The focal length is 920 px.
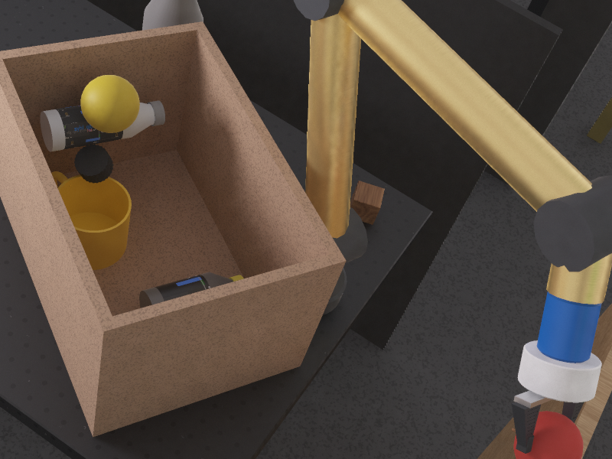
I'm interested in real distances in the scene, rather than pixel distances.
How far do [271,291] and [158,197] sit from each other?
1.165 ft

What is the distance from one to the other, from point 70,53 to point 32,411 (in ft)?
1.33

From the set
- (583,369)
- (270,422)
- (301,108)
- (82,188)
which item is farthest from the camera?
(301,108)

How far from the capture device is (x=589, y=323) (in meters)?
0.85

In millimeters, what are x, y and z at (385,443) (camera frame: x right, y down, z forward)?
(174, 471, 2030)

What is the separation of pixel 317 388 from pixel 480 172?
2.196 feet

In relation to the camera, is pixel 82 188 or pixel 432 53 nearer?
pixel 432 53

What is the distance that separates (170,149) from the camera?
1.28 metres

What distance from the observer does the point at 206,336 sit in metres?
0.94

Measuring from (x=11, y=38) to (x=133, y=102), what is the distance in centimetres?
40.9

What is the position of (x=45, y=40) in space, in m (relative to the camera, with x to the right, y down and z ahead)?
(-0.386, -0.281, 1.368)

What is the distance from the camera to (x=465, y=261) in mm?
2410

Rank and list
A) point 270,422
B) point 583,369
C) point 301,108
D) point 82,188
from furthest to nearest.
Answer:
point 301,108, point 82,188, point 270,422, point 583,369

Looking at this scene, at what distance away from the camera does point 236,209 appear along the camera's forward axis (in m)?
1.15

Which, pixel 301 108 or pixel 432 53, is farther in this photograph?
pixel 301 108

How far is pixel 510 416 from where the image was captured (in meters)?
2.15

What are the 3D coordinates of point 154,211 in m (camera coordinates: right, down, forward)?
(-0.200, -0.024, 1.212)

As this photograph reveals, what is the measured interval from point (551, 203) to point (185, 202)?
55.5 centimetres

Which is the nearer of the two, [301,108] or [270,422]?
[270,422]

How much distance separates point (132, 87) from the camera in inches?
41.62

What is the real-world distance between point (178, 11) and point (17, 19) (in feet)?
1.20

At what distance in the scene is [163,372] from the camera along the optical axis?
3.152 feet

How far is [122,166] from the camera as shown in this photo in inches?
49.12
